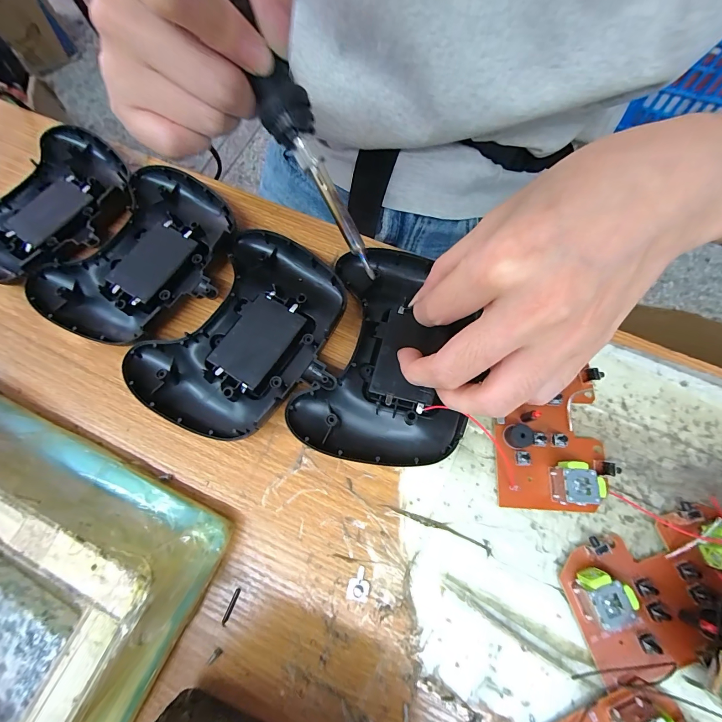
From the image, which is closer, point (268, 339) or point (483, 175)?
point (268, 339)

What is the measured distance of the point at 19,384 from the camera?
208mm

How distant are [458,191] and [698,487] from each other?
0.785ft

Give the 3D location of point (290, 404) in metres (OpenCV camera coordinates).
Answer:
(-0.037, 0.023, 0.183)

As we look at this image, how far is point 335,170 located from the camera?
0.29 metres

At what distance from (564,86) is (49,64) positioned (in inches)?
85.25

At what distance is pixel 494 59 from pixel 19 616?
0.35m

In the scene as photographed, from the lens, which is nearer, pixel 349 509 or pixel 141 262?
pixel 349 509

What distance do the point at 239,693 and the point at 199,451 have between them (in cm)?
11.2

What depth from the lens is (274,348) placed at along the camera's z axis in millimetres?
195

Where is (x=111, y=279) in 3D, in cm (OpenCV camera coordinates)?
(-15.5, -5.0, 21.4)

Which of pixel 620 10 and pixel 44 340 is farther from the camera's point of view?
pixel 44 340

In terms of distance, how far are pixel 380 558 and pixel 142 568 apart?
0.10 metres

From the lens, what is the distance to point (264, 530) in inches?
7.01

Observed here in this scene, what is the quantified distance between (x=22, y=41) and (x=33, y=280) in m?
1.96

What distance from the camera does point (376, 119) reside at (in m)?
0.25

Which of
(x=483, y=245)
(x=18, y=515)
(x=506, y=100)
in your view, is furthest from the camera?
(x=506, y=100)

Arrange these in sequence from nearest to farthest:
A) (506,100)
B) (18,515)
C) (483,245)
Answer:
(483,245), (18,515), (506,100)

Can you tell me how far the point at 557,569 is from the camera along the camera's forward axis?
167 millimetres

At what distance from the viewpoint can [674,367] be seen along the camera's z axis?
0.647 feet

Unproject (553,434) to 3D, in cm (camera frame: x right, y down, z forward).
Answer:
(10.2, 3.9, 18.3)

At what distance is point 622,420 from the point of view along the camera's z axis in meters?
0.19

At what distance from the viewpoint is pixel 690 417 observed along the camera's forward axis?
0.19 metres
